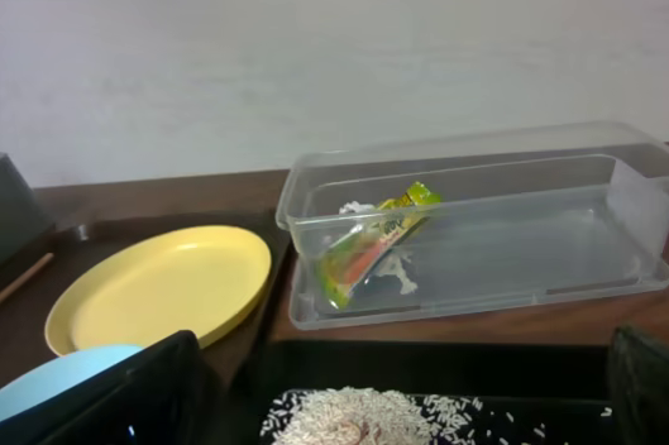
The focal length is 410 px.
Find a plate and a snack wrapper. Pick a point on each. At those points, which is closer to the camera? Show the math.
Plate: pixel (181, 281), depth ≈ 39.9 cm
Snack wrapper: pixel (353, 256), depth ≈ 33.5 cm
Compare the depths: 33.5 < 39.9
Answer: snack wrapper
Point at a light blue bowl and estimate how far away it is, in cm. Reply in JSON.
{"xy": [68, 369], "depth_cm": 26.0}
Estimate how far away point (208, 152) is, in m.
0.61
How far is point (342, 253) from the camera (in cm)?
33.0
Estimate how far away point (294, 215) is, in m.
0.32
